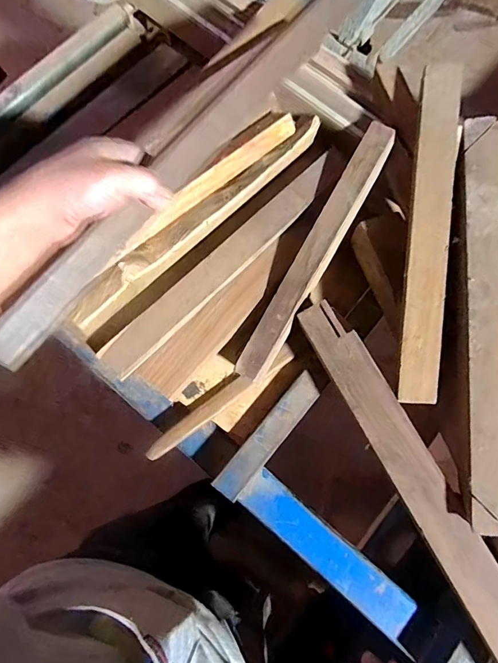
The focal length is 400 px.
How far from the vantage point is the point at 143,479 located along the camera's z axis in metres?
1.423

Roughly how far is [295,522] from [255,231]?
399 millimetres

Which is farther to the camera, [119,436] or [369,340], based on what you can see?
[119,436]

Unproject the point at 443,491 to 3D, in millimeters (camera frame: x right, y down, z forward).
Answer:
(228, 189, 453)

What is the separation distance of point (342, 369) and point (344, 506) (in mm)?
903

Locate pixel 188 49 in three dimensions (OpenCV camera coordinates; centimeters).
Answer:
(-11.4, -52.6, 80.2)

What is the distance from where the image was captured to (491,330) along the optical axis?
46.4 centimetres

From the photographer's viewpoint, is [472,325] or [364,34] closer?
[472,325]

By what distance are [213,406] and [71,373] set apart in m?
1.027

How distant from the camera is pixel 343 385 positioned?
19.95 inches

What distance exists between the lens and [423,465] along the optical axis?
463 millimetres

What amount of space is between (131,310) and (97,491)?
110.2 cm

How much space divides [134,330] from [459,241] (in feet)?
1.346

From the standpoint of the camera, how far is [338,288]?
2.146 ft

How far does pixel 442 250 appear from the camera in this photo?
0.501 metres

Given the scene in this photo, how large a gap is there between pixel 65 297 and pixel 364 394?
13.92 inches

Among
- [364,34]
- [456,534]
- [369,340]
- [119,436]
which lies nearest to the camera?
[456,534]

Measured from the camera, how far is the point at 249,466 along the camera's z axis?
0.519m

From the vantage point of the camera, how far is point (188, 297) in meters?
0.504

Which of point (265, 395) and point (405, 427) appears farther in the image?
point (265, 395)

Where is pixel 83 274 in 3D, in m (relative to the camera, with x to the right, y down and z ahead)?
(-0.143, -0.048, 0.351)

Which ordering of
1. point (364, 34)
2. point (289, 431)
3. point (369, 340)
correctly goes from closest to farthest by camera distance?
1. point (289, 431)
2. point (369, 340)
3. point (364, 34)

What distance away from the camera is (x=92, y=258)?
0.350 metres
